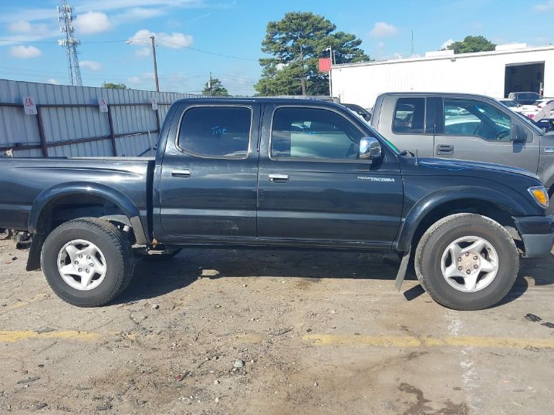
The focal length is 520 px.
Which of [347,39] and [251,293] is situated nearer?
[251,293]

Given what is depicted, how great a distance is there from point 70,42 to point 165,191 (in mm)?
55560

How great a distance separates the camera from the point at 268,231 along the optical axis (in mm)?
4823

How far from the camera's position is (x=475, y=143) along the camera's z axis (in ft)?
22.9

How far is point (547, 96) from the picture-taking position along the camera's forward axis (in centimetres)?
3372

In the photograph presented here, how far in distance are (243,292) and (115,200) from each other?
153 cm

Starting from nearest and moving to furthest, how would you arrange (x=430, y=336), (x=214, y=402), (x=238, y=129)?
(x=214, y=402), (x=430, y=336), (x=238, y=129)

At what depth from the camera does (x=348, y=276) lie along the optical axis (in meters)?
5.63

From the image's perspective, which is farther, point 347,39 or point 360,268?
point 347,39

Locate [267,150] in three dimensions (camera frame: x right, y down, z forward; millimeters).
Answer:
(-89, -524, 4806)

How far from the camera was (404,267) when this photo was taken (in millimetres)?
4737

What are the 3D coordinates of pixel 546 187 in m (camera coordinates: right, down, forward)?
(3.58, -0.26, 6.89)

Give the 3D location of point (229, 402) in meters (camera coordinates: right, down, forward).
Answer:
(-0.30, 1.24, 3.29)

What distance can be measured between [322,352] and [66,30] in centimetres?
5816

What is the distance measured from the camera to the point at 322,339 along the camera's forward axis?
4.14 m

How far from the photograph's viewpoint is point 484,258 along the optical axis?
462cm

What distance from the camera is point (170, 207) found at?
4.83 m

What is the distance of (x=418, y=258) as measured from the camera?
15.2ft

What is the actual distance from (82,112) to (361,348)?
43.2ft

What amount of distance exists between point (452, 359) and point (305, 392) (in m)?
1.15

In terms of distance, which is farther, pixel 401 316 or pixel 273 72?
pixel 273 72

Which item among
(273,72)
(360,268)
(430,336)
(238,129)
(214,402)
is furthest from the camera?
(273,72)

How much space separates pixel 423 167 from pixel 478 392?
2.07m
